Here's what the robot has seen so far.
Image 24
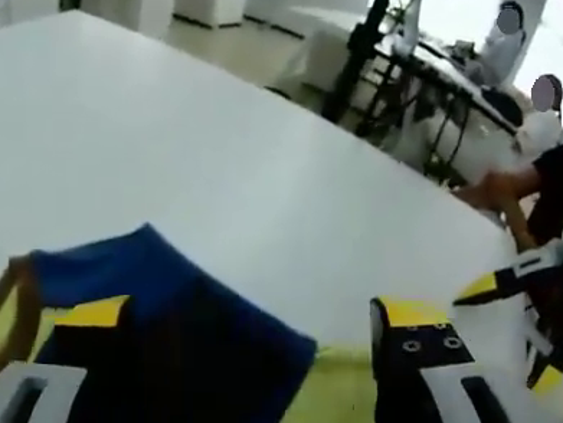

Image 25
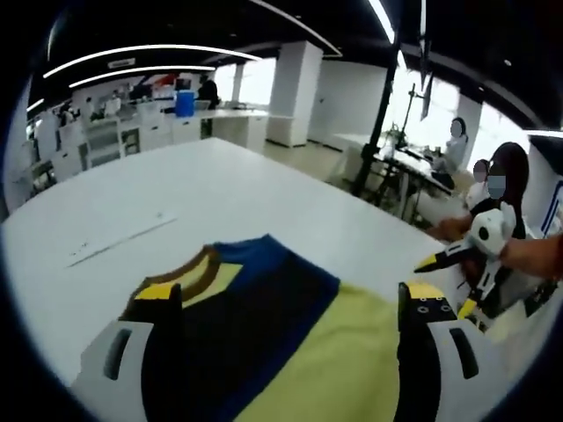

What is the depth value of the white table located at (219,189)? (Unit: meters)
0.456
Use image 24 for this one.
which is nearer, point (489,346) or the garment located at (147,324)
garment located at (147,324)
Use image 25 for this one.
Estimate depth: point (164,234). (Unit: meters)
0.286
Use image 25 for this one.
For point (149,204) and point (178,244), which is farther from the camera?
point (149,204)
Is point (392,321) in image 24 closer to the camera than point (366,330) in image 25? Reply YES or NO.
YES.
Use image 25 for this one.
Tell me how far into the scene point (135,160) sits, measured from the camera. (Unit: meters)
0.550
